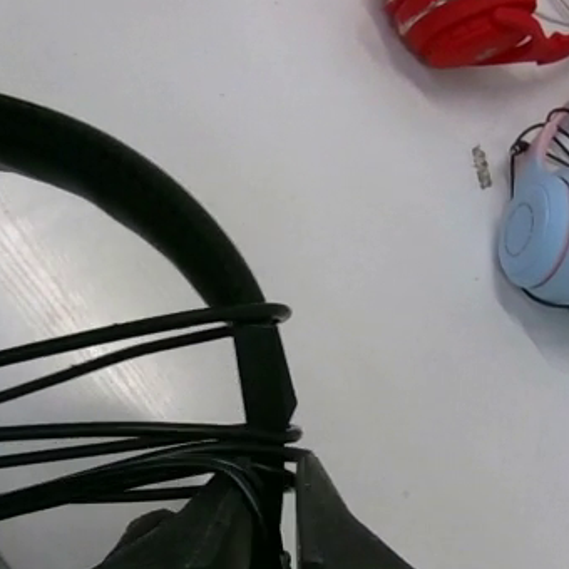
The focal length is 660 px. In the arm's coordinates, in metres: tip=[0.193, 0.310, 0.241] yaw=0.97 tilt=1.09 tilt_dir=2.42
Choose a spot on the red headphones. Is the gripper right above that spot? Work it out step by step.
Red headphones: at (449, 25)
Spot straight below the gripper: (273, 469)
Gap right in the picture: about 0.137 m
Gap up in the picture: about 0.285 m
Picture right, in the arm's axes = (cos(yaw), sin(yaw)) = (cos(0.97), sin(0.97)) = (0.565, 0.825)
Picture up, in the arm's axes = (-sin(yaw), cos(yaw)) = (-0.825, 0.565)
Move = gap right * picture right + gap up * picture up = 0.137 * (0.565, 0.825) + 0.285 * (-0.825, 0.565) = (-0.158, 0.274) m
Goal = tip + move = (0.193, 0.310) + (-0.158, 0.274) = (0.035, 0.584) m
Length of the move = sqrt((-0.158)^2 + 0.274^2) = 0.316 m
Lined up (within 0.02 m)? 0.316 >= 0.02, so no
